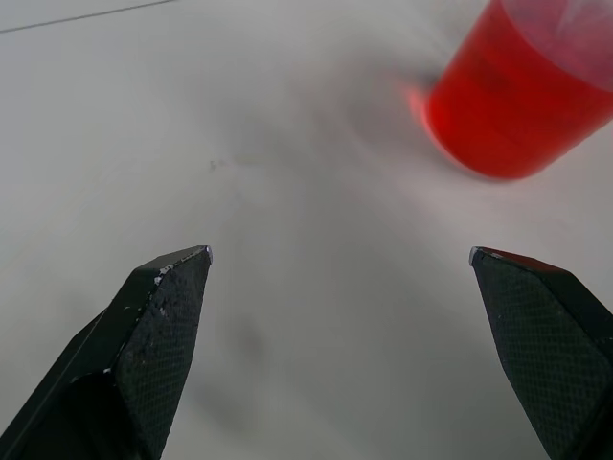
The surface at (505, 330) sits 8.5 centimeters from the camera.
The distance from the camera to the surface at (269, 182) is 18.8 centimeters.
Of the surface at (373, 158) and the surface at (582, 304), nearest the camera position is the surface at (582, 304).
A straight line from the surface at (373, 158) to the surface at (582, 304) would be 15.6 centimeters long.
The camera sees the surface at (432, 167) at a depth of 22.3 centimeters.
